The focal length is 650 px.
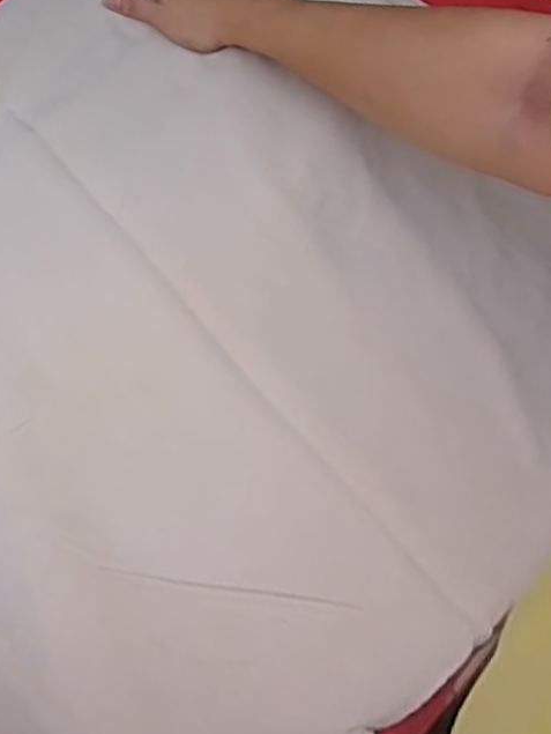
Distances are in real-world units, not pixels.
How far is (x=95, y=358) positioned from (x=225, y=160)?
164 mm

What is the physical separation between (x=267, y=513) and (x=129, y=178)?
0.223 meters

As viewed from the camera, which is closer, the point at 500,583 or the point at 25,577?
the point at 25,577

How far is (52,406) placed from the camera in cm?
38.6

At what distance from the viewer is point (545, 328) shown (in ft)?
1.527

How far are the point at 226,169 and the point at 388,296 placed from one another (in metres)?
0.136

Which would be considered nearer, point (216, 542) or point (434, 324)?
point (216, 542)

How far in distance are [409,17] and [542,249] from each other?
0.188 metres

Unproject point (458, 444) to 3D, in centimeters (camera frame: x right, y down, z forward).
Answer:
(10.3, 3.7, 44.4)

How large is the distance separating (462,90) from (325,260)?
14.4cm

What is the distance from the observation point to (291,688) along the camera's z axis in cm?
39.7

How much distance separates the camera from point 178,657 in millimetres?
385

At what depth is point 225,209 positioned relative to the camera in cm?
43.6

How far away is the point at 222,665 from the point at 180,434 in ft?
0.375

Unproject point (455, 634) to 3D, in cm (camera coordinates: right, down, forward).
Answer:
(8.7, 12.9, 41.8)

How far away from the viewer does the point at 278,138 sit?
445mm

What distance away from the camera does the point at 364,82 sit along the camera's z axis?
0.372 m

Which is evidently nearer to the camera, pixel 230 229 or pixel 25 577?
pixel 25 577

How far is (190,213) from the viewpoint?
16.92 inches

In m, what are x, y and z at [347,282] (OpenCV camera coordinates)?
(0.045, -0.060, 0.447)

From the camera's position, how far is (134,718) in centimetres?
37.0

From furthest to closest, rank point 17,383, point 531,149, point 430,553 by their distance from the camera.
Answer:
point 430,553 → point 17,383 → point 531,149

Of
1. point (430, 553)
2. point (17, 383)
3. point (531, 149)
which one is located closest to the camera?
point (531, 149)
